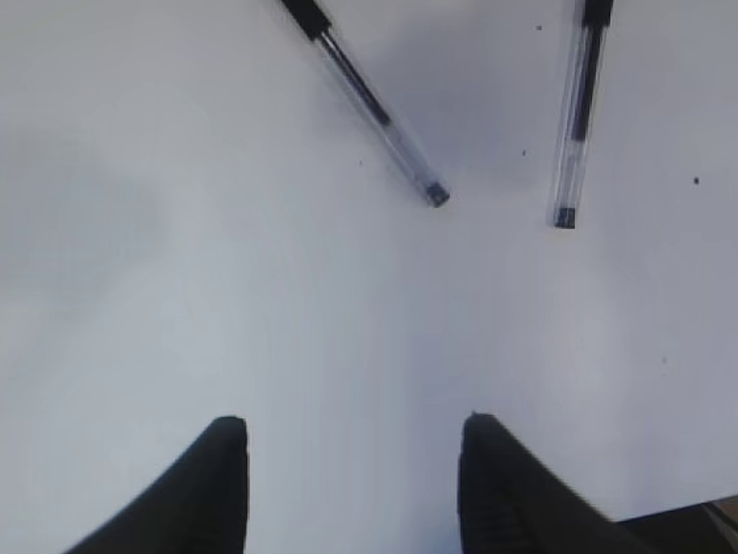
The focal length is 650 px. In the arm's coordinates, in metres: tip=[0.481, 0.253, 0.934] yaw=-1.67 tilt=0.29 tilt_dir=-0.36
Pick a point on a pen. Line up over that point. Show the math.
Pen: at (397, 142)
Going straight down, the gripper lands at: (322, 335)
Gap right in the picture ≈ 0.031 m
Gap up in the picture ≈ 0.081 m
Picture right, in the arm's axes = (cos(yaw), sin(yaw)) = (cos(-1.67), sin(-1.67)) = (-0.099, -0.995)
Picture up, in the arm's axes = (-sin(yaw), cos(yaw)) = (0.995, -0.099)
Move = gap right × picture right + gap up × picture up = 0.031 × (-0.099, -0.995) + 0.081 × (0.995, -0.099) = (0.078, -0.039) m
Goal = tip + move = (0.481, 0.253) + (0.078, -0.039) = (0.559, 0.214) m
Length of the move = √(0.078² + (-0.039)²) = 0.087 m
Lined up to begin with (within 0.02 m)? 0.087 ≥ 0.02, so no
